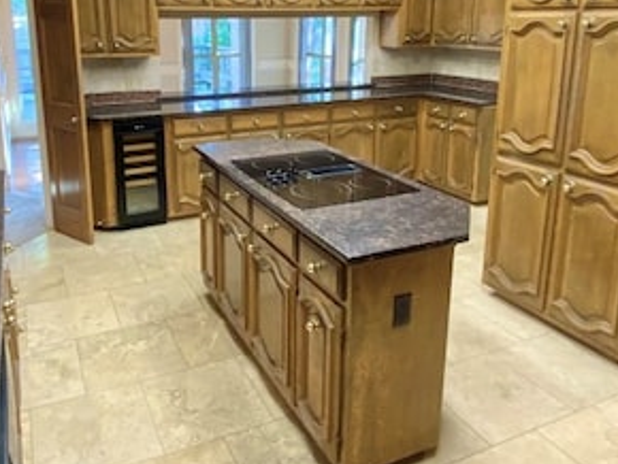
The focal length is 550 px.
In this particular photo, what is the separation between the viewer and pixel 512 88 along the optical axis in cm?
299

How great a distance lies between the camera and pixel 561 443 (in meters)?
2.43

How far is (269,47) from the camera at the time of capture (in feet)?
21.8

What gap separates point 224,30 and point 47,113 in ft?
10.9

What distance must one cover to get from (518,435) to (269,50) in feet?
17.7

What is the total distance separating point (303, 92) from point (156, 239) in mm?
2017

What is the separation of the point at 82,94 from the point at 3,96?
2.58 metres

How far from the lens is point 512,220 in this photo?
10.5 ft

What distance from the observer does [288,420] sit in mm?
2422

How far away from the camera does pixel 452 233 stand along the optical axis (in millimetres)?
1895

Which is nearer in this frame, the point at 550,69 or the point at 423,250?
the point at 423,250

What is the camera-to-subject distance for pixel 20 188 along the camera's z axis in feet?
16.8

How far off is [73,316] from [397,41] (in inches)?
144

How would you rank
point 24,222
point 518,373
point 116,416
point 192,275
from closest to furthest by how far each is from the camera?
point 116,416 < point 518,373 < point 192,275 < point 24,222

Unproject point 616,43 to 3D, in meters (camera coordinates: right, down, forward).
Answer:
(1.34, -0.86, 2.48)

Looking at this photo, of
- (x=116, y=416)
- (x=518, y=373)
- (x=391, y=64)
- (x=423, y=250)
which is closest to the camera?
(x=423, y=250)

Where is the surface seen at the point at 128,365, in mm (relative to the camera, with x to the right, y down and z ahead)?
(-874, 605, 2694)

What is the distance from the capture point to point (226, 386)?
2600mm

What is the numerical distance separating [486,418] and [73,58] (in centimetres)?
309

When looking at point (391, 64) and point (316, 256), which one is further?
point (391, 64)

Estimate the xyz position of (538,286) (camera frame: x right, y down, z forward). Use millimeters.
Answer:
(1179, 240, 3155)

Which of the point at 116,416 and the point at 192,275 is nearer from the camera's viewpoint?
the point at 116,416

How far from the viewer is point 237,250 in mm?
2659
